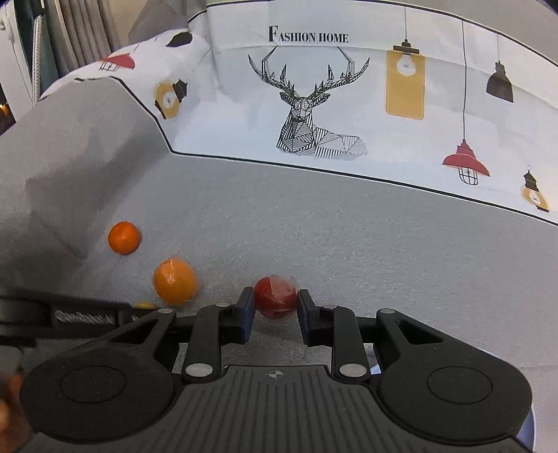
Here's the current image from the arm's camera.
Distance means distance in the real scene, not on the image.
Say how far the point at column 436, row 164 is from the point at column 277, row 253. Answer: about 0.25m
Less than 0.1m between the lens and the point at column 258, row 244? Answer: no
Compute the depth of the point at column 436, row 164 in camera coordinates. Answer: about 0.30m
I need the actual distance from the point at column 84, row 82 to the point at column 250, row 116, not the on-screen one. Answer: about 0.27m
what is distance between the point at column 346, row 43 and the point at column 436, row 209 Answer: about 0.29m
From the camera, how far is the point at column 346, row 43? Answer: about 0.32m
Which has the larger distance to the camera, the point at column 250, row 116 or the point at column 277, row 253? Answer: the point at column 250, row 116
So is the point at column 436, row 209 further from the camera than 0.2m, would you say? Answer: yes
